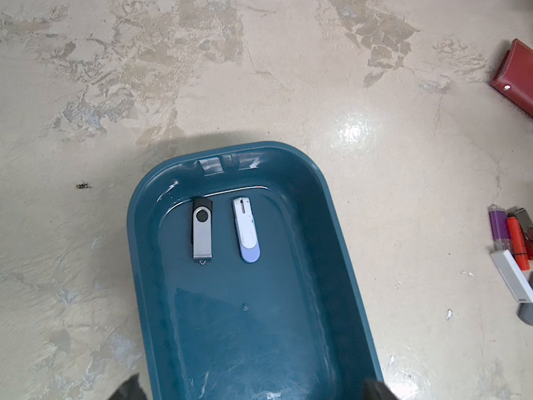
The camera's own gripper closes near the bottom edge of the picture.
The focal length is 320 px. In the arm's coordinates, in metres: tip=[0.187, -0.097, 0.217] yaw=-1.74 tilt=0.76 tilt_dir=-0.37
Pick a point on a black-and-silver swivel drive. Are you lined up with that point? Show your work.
Black-and-silver swivel drive: pixel (202, 233)
Spot straight below the gripper: (216, 341)
Error right in the picture ≈ -0.016 m
Error up in the picture ≈ 0.089 m
Picture right, in the arm's axes = (cos(yaw), sin(yaw)) = (cos(-1.74), sin(-1.74)) = (-0.168, -0.986)
Picture up, in the arm's axes = (-sin(yaw), cos(yaw)) = (0.986, -0.168)
Move = error right × picture right + error up × picture up = -0.016 × (-0.168, -0.986) + 0.089 × (0.986, -0.168) = (0.090, 0.001) m
Goal = tip + move = (0.187, -0.097) + (0.090, 0.001) = (0.277, -0.096) m
Length of the move = √(0.090² + 0.001²) = 0.090 m
Lined up (within 0.02 m)? 0.090 ≥ 0.02, so no
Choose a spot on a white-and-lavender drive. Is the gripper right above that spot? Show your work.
White-and-lavender drive: pixel (246, 230)
Spot straight below the gripper: (216, 341)
Error right in the picture ≈ 0.025 m
Error up in the picture ≈ 0.092 m
Picture right, in the arm's axes = (cos(yaw), sin(yaw)) = (cos(-1.74), sin(-1.74)) = (-0.168, -0.986)
Picture up, in the arm's axes = (-sin(yaw), cos(yaw)) = (0.986, -0.168)
Move = error right × picture right + error up × picture up = 0.025 × (-0.168, -0.986) + 0.092 × (0.986, -0.168) = (0.087, -0.040) m
Goal = tip + move = (0.187, -0.097) + (0.087, -0.040) = (0.274, -0.137) m
Length of the move = √(0.087² + (-0.040)²) = 0.096 m
Lined up (within 0.02 m)? 0.096 ≥ 0.02, so no
